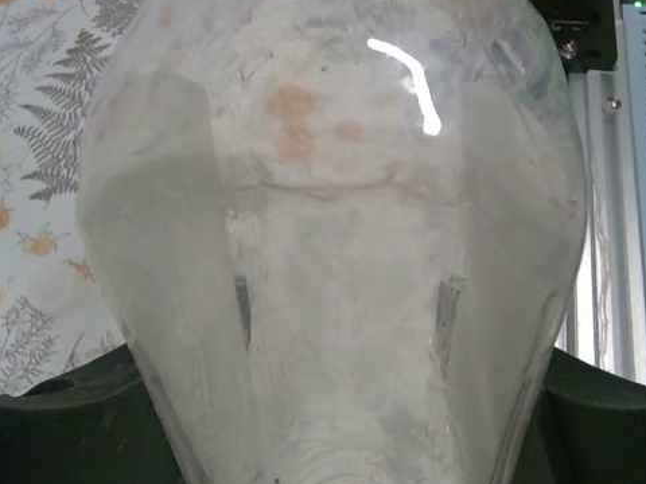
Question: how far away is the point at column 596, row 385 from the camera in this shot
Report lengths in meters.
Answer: It's 0.075 meters away.

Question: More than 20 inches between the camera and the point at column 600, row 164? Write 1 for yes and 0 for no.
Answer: 0

